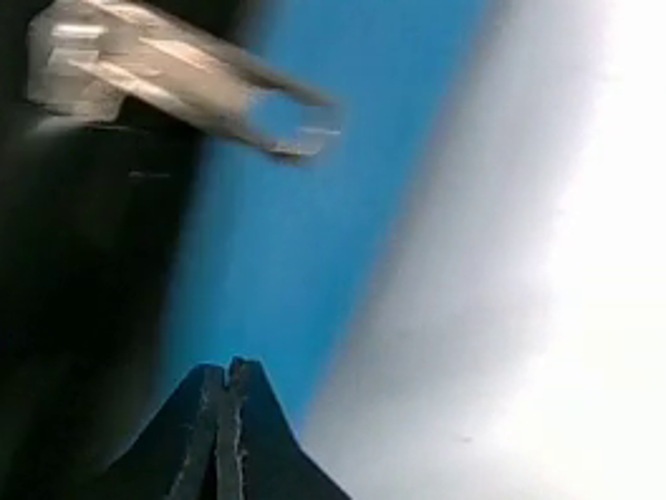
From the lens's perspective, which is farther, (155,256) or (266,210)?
(266,210)

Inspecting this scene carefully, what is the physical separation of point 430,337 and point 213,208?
4.31 inches

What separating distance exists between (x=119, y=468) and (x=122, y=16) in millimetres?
54

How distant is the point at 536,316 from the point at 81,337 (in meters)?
0.127

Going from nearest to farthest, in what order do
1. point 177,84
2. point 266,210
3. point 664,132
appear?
point 177,84 < point 266,210 < point 664,132

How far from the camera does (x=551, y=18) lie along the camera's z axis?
0.232m

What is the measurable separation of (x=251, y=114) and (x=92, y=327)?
3.5 cm

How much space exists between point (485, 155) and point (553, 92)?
0.021m

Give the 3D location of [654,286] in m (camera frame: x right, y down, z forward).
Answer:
(0.069, 0.008, 0.219)

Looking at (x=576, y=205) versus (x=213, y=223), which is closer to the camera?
(x=213, y=223)

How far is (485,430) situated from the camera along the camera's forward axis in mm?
232

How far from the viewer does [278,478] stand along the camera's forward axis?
0.096 m

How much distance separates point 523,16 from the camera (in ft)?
0.769

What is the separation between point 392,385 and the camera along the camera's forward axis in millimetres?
242

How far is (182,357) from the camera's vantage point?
147 millimetres

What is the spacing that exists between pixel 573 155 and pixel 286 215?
0.087m

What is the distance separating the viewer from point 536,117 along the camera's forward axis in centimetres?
23.2

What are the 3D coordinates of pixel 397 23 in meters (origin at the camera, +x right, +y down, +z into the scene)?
(0.012, -0.042, 0.188)

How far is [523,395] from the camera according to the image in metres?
0.229

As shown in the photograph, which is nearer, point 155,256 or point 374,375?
point 155,256

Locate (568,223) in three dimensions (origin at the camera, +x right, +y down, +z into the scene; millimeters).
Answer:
(52, -6, 227)

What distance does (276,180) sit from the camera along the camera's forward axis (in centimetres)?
15.8

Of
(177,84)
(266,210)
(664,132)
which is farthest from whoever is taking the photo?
(664,132)
